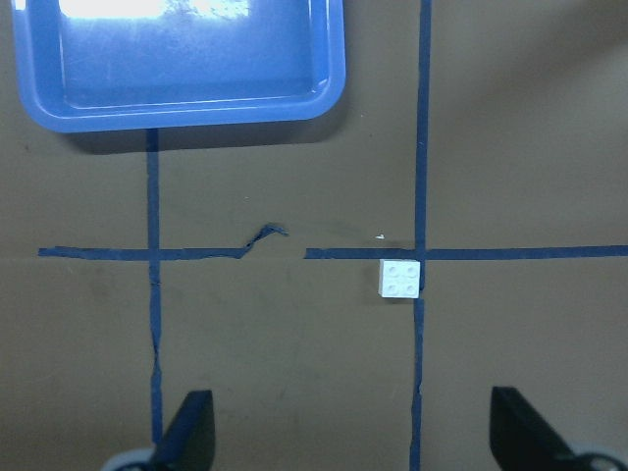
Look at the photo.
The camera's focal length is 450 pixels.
Of the two, the point at (62, 422) and the point at (169, 432), the farther is the point at (62, 422).
The point at (424, 319) is at a depth of 417 millimetres.
Relative to the camera, the point at (54, 56) sits at a depth of 385 millimetres.
The z-distance from the camera to the point at (441, 276) is 415 millimetres.
In this image, the depth of the point at (377, 21) is roughly 398 millimetres.
The estimated distance from the point at (441, 276) to the point at (169, 432) is 332 millimetres.
The point at (295, 217) is at a depth of 407 millimetres.
